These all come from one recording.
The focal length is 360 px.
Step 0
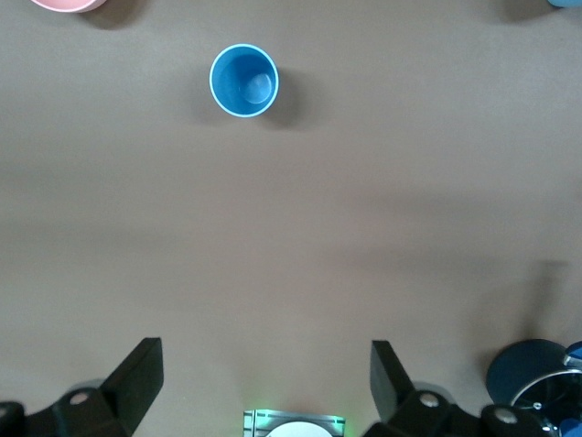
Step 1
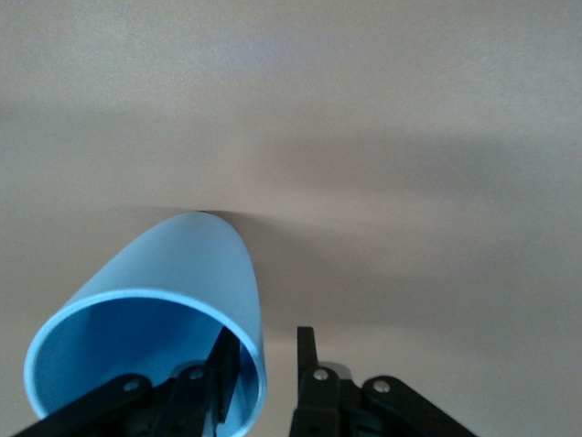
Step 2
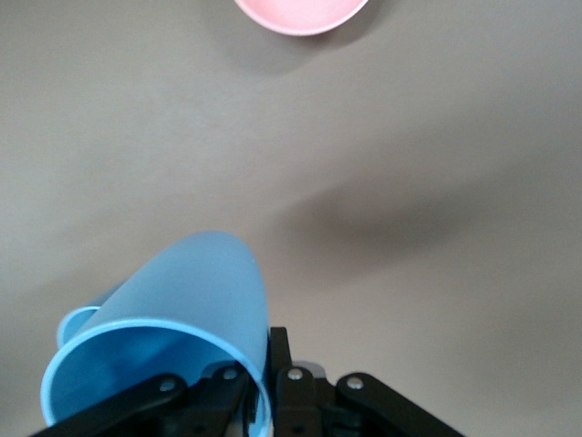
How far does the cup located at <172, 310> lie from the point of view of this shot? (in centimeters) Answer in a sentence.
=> It's about 11.2 cm away.
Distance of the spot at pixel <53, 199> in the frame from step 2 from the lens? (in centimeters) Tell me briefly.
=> Estimated at 39.4 cm.
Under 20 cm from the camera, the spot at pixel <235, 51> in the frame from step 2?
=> no
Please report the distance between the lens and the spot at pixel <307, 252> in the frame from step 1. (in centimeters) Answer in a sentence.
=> That's 21.5 cm.
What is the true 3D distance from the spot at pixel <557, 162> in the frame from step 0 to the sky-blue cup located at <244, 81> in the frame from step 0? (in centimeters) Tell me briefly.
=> Somewhere around 47.2 cm.
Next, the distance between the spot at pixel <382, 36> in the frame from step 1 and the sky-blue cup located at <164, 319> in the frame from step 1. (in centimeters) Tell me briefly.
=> Looks like 18.6 cm.
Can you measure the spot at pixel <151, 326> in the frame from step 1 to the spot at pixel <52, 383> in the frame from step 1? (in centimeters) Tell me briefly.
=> 5.9 cm
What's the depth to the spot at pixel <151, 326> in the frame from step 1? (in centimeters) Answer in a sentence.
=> The depth is 18.2 cm.
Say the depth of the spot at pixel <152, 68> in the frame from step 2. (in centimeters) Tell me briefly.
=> Approximately 35.2 cm.
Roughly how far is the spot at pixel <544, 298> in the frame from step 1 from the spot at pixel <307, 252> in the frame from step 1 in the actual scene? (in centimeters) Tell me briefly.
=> Close to 15.2 cm.
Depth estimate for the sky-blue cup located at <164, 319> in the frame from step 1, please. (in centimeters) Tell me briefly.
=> 19.1 cm or so.
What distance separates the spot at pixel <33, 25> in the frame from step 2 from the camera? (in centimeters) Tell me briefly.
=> 35.0 cm or so.
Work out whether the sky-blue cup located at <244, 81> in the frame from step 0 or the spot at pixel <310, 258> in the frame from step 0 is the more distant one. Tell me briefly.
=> the spot at pixel <310, 258> in the frame from step 0
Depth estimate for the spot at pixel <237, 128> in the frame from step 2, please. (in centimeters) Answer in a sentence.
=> Its depth is about 36.2 cm.
